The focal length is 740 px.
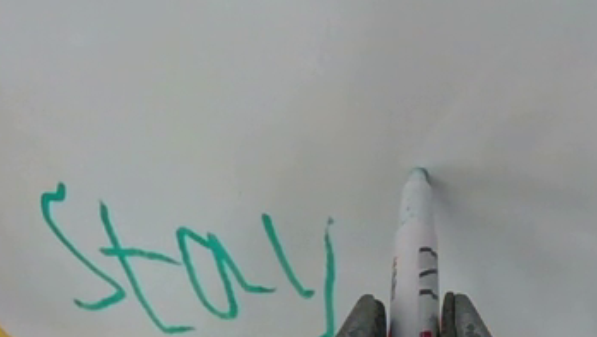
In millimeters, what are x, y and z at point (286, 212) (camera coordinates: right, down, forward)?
(-3, 14, 232)

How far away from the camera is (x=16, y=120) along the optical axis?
24.9 centimetres

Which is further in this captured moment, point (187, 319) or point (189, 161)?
point (187, 319)

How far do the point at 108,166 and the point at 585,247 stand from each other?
0.488 ft

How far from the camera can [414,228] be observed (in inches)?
6.81

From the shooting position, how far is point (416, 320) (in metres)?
0.124

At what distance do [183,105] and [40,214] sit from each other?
81 mm

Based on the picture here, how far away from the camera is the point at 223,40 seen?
0.673 feet

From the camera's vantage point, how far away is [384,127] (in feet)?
0.660

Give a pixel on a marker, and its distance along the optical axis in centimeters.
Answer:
(414, 240), 16.7 centimeters

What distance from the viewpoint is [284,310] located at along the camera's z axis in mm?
257

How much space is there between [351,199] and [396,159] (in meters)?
0.021

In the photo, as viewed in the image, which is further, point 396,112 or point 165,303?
point 165,303

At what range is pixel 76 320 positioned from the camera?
0.299 meters

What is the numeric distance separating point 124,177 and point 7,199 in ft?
0.164

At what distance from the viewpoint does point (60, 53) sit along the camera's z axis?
0.228 meters

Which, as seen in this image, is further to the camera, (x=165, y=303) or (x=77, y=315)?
(x=77, y=315)

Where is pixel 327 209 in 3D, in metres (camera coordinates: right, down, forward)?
(0.009, 0.012, 0.225)
